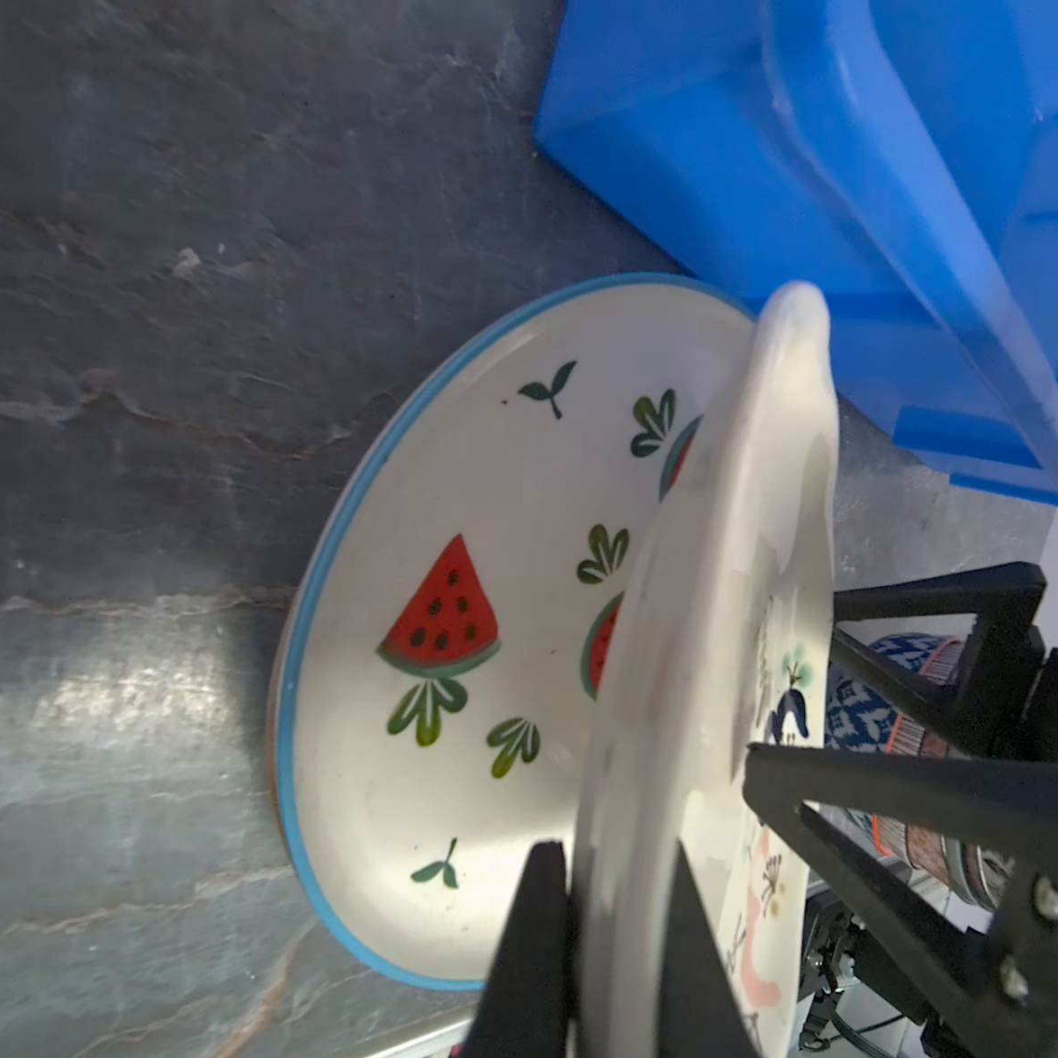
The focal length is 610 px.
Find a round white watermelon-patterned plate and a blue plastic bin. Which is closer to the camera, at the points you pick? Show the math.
Round white watermelon-patterned plate: pixel (446, 646), depth ≈ 16.2 cm
Blue plastic bin: pixel (878, 185), depth ≈ 11.5 cm
Compare the depths: 11.5 < 16.2
Answer: blue plastic bin
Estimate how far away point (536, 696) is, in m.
0.190
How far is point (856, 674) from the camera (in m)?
0.234
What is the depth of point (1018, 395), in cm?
19.6
